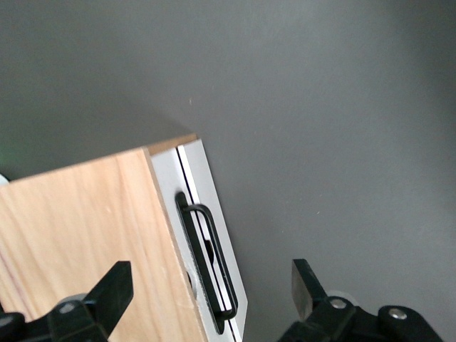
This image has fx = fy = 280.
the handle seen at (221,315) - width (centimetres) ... 3.6
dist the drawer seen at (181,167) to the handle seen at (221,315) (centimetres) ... 20.8
